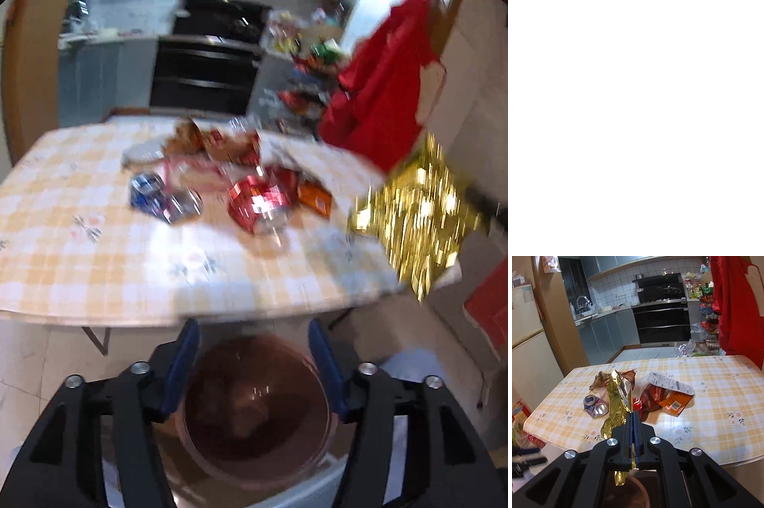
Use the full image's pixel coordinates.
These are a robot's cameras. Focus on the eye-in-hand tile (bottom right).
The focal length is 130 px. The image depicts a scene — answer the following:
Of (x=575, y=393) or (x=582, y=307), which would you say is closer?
(x=575, y=393)

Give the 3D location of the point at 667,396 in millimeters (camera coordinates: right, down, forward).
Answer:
(106, 53, 468)

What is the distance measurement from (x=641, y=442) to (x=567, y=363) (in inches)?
50.40

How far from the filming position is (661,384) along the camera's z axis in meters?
0.44

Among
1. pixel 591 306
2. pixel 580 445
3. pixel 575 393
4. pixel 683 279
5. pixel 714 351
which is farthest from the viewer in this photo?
pixel 591 306

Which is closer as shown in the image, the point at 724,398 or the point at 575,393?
the point at 724,398

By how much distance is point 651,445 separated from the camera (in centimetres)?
7.5

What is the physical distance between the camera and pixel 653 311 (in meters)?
1.90

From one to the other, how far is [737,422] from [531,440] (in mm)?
1424

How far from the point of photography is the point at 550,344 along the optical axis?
1002 millimetres

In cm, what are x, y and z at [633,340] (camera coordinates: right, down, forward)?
(-7.5, -74.7, 232.5)

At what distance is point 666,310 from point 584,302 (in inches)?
54.39

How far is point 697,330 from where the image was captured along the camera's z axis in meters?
1.44

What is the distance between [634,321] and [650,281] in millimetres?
894

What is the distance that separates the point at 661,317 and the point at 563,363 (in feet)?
5.24

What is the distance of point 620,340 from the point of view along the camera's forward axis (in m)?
2.30

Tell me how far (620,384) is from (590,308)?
2.82 metres

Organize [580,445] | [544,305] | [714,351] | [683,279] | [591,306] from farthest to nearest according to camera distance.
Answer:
[591,306]
[683,279]
[714,351]
[544,305]
[580,445]

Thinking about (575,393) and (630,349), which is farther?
(630,349)

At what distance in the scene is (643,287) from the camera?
204.9 centimetres

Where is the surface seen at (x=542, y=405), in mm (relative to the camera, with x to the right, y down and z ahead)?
(-535, 131, 599)

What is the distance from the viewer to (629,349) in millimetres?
2408

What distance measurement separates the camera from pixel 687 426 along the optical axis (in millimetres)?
354
